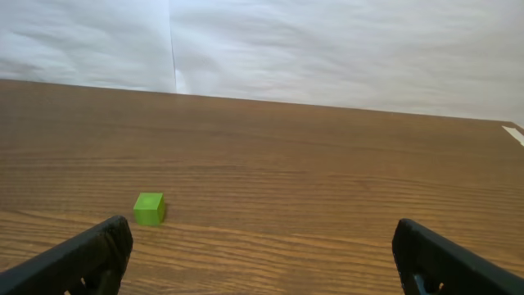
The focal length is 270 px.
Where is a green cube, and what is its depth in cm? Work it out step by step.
Pixel: (150, 207)
Edges: (149, 192), (149, 224)
Size in pixels = 224 - 192 = 32 px
Real size ≈ 3.7 cm
Distance from the camera = focal length × real size / size in pixels = 270 × 3.7 / 32 = 31.2 cm
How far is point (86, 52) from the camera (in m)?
0.601
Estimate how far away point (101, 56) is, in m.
0.605
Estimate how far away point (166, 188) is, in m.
0.366
